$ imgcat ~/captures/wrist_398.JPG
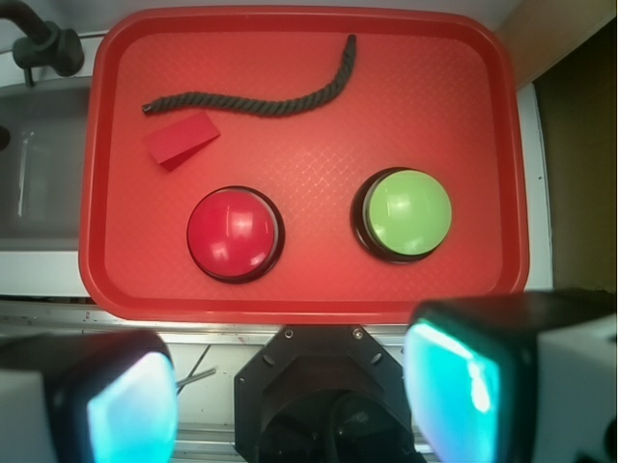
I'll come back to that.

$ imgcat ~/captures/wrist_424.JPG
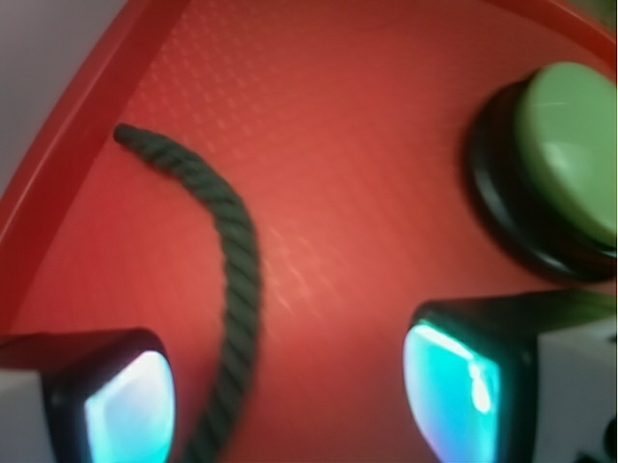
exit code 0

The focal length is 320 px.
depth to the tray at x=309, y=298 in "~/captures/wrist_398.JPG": 11.5 inches
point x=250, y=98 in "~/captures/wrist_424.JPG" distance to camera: 5.3 inches
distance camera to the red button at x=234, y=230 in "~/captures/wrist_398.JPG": 10.5 inches
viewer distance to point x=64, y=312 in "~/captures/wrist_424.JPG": 4.3 inches
